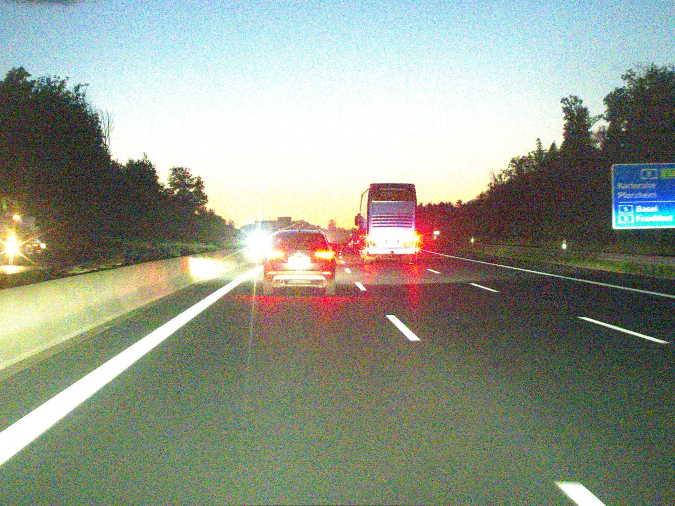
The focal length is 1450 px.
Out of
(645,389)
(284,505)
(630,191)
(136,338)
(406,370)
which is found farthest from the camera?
(630,191)

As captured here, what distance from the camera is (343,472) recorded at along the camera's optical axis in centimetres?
936

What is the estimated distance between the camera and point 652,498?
336 inches

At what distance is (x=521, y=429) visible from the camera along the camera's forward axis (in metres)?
11.6

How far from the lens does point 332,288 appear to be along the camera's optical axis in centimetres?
3335

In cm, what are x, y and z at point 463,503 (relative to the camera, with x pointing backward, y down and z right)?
(-835, 143, 73)

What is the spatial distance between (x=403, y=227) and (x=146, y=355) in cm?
5389

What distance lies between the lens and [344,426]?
462 inches

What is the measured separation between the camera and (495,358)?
18121 mm

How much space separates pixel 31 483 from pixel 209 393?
16.7 feet

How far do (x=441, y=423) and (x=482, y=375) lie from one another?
3.96 metres

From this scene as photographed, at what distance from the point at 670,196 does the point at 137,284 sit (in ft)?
144

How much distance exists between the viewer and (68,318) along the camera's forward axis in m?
19.9

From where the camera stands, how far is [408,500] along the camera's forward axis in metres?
8.41

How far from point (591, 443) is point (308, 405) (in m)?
3.08

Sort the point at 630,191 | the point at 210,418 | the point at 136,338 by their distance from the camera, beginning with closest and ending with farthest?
1. the point at 210,418
2. the point at 136,338
3. the point at 630,191

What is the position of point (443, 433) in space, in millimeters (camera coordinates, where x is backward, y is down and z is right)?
(-11238, 1395, 823)

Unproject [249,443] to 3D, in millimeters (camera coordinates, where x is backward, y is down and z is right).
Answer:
(-10712, 1408, -652)

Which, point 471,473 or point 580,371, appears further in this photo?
point 580,371

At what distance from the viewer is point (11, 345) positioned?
16.0 meters

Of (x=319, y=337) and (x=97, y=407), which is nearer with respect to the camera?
(x=97, y=407)

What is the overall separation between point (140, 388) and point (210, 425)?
9.22ft

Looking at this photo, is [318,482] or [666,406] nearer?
[318,482]
